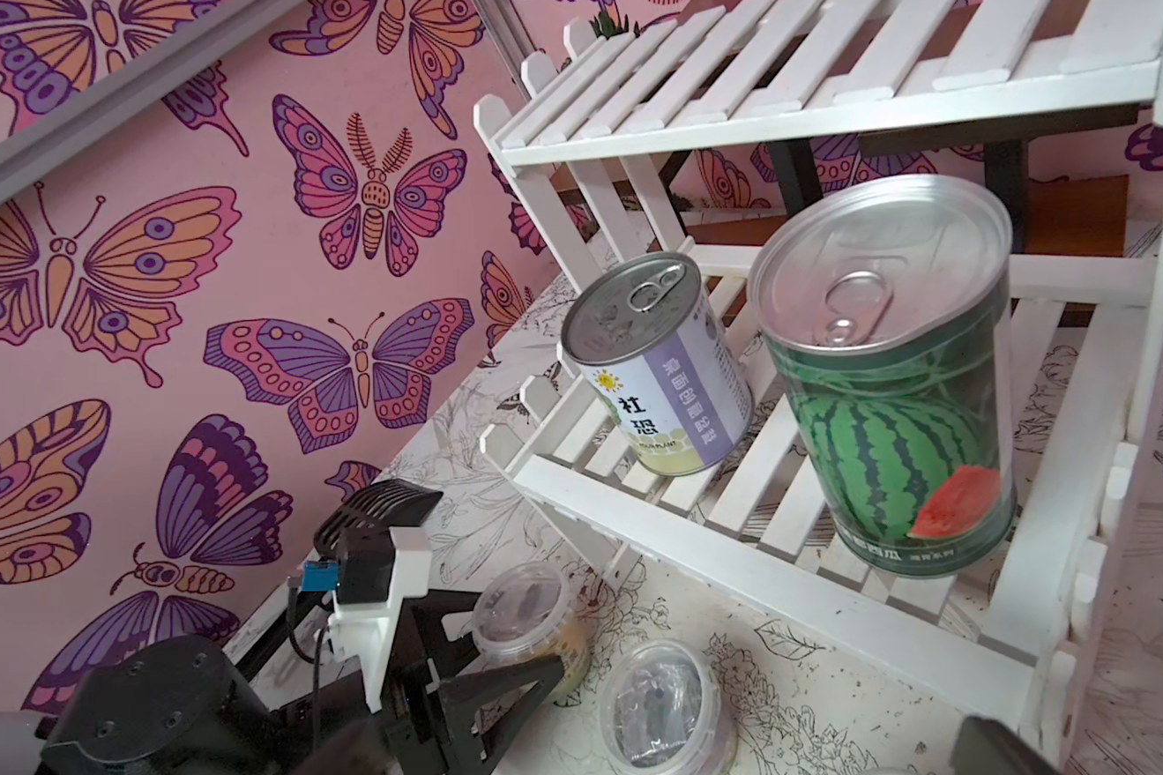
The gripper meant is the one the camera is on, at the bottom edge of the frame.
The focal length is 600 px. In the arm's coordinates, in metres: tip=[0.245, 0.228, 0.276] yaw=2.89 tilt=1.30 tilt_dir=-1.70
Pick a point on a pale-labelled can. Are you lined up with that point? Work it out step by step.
Pale-labelled can: at (642, 328)
Going straight down, the gripper lands: below the picture
Offset right in the picture ≈ -0.037 m
Offset up in the picture ≈ 0.192 m
Picture right, in the arm's axes = (cos(yaw), sin(yaw)) = (cos(2.89), sin(2.89)) = (-0.969, 0.249)
Picture up, in the arm's axes = (-sin(yaw), cos(yaw)) = (-0.249, -0.969)
Move = offset right × picture right + offset up × picture up = -0.037 × (-0.969, 0.249) + 0.192 × (-0.249, -0.969) = (-0.012, -0.195) m
Goal = tip + move = (0.245, 0.228) + (-0.012, -0.195) = (0.233, 0.033) m
Distance to move = √((-0.012)² + (-0.195)²) = 0.195 m
Lined up (within 0.02 m)? 0.195 ≥ 0.02, so no
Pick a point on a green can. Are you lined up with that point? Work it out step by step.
Green can: at (883, 272)
Going straight down, the gripper lands: below the picture
Offset right in the picture ≈ 0.061 m
Offset up in the picture ≈ 0.121 m
Picture right, in the arm's axes = (cos(yaw), sin(yaw)) = (cos(2.89), sin(2.89)) = (-0.969, 0.249)
Picture up, in the arm's axes = (-sin(yaw), cos(yaw)) = (-0.249, -0.969)
Move = offset right × picture right + offset up × picture up = 0.061 × (-0.969, 0.249) + 0.121 × (-0.249, -0.969) = (-0.089, -0.102) m
Goal = tip + move = (0.245, 0.228) + (-0.089, -0.102) = (0.156, 0.126) m
Distance to move = √((-0.089)² + (-0.102)²) = 0.135 m
Lined up (within 0.02 m)? 0.135 ≥ 0.02, so no
